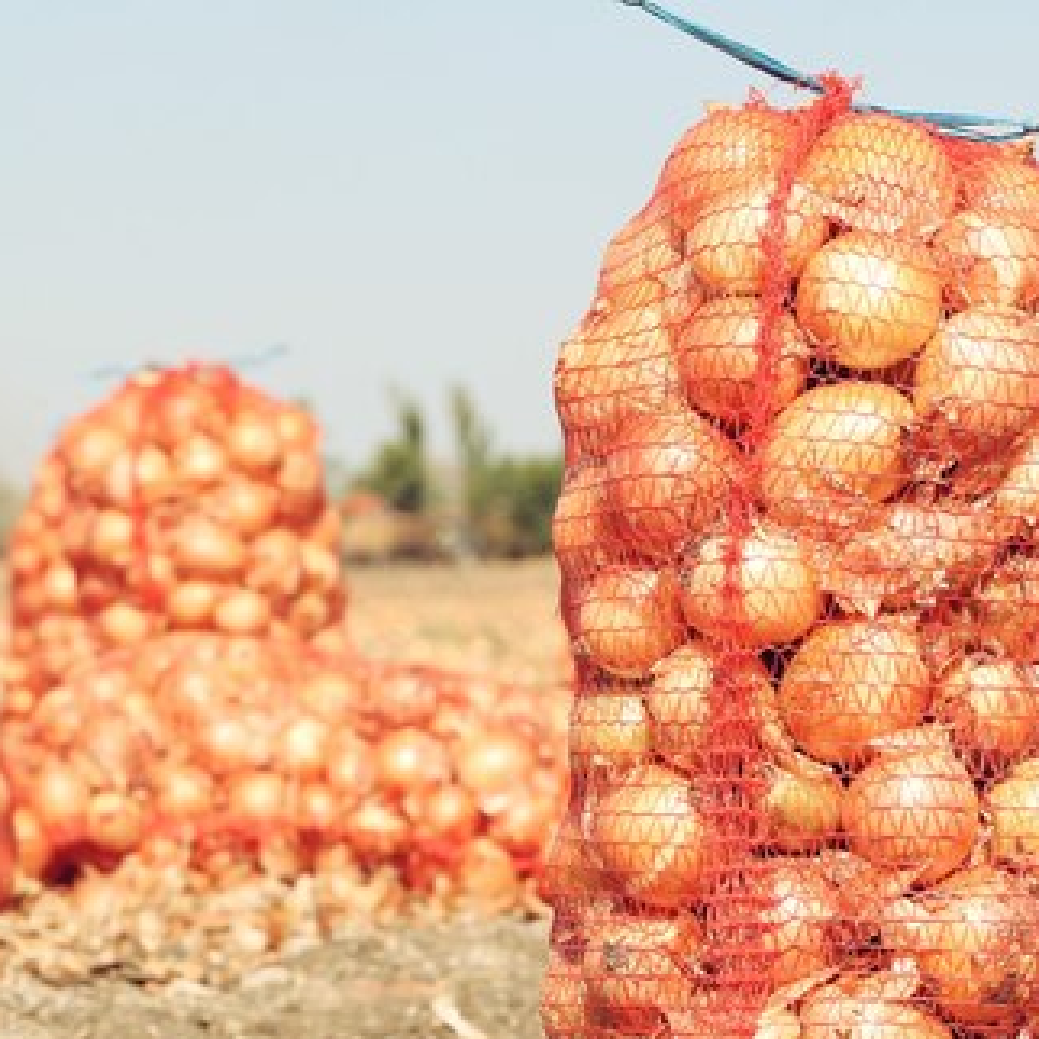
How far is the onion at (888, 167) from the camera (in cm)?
352.3
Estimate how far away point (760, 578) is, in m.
3.402
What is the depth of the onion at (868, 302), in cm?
342.0
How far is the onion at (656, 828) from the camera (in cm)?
347.1
